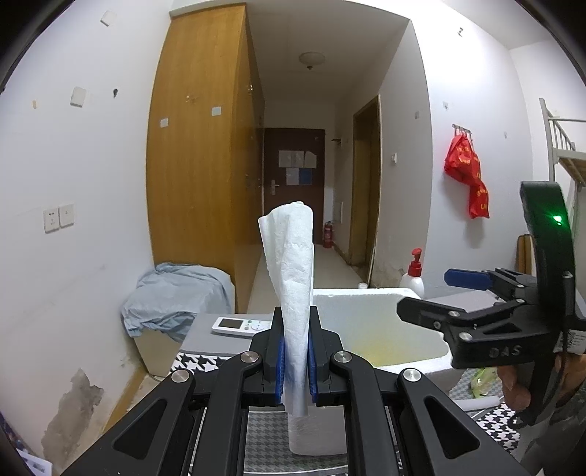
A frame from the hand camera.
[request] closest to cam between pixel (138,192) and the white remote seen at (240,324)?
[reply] white remote seen at (240,324)
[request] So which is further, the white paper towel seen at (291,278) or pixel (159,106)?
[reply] pixel (159,106)
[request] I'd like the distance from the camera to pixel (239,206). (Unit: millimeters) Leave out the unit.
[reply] 1591
